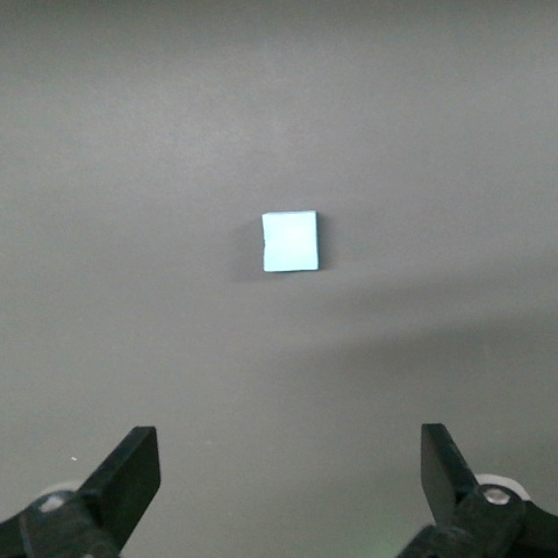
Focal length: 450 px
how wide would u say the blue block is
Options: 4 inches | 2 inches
2 inches
